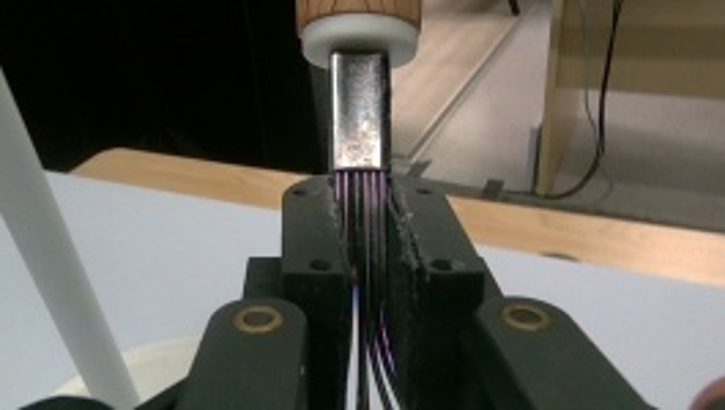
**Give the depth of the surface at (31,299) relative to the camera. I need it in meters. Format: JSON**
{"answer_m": 0.469}

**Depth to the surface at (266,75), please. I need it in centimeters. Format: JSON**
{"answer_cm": 159.0}

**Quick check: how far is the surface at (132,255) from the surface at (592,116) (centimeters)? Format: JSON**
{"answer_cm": 176.9}

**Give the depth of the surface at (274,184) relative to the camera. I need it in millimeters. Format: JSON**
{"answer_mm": 597}

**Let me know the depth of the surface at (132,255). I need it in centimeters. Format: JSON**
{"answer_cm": 49.9}

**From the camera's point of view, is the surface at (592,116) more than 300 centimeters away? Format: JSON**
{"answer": false}

